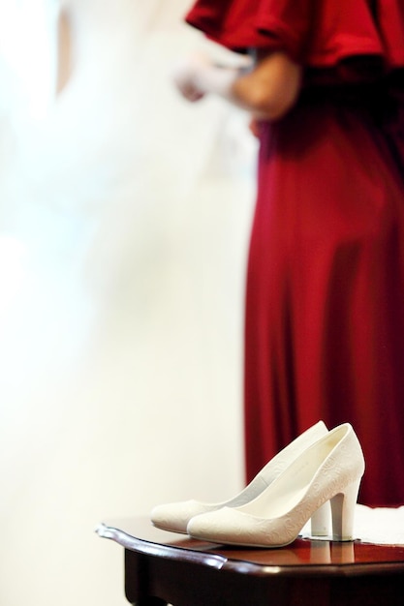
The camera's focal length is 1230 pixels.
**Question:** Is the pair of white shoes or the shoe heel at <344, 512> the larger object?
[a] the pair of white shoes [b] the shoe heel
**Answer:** a

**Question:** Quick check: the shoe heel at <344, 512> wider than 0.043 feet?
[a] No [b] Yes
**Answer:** b

